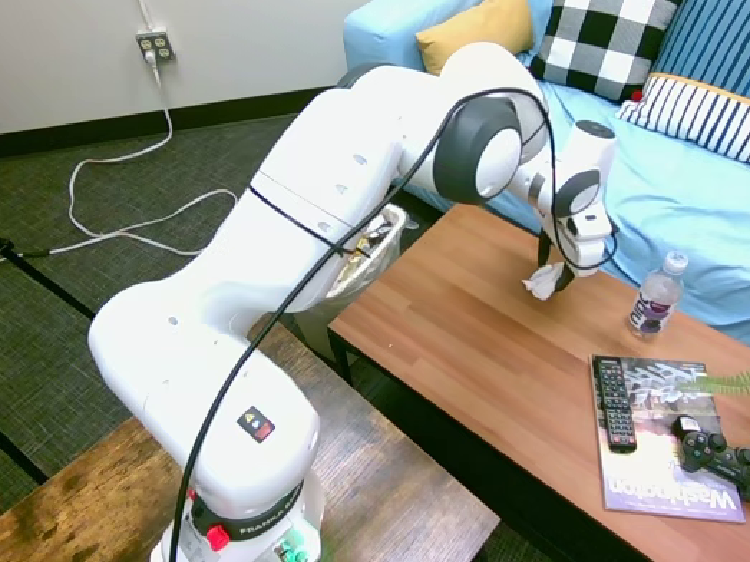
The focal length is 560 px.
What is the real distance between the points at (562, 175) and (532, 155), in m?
0.200
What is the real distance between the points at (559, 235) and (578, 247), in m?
0.081
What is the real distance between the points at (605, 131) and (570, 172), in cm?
10.3
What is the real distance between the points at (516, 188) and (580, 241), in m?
0.152
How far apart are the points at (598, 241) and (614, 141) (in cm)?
17.5
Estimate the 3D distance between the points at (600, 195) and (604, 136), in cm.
12.0
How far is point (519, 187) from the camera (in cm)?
89.7
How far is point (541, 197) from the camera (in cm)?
87.3
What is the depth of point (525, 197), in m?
0.899
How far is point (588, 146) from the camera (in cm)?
87.6
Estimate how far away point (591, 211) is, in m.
0.964
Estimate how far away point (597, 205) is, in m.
0.968
